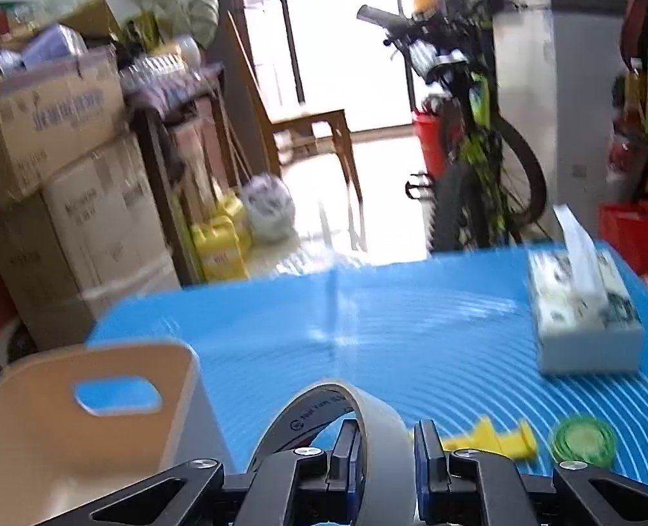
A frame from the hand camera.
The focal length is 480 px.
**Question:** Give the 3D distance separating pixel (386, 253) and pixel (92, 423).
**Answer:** 142.1 centimetres

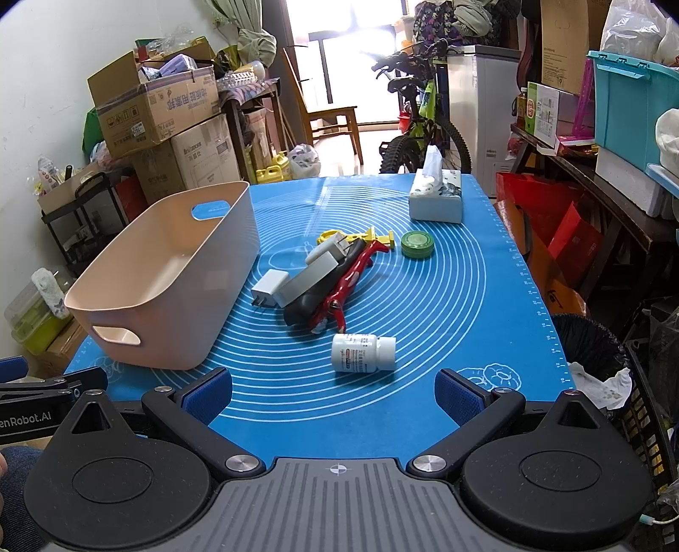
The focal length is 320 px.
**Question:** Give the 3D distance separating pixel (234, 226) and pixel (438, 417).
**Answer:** 33.9 centimetres

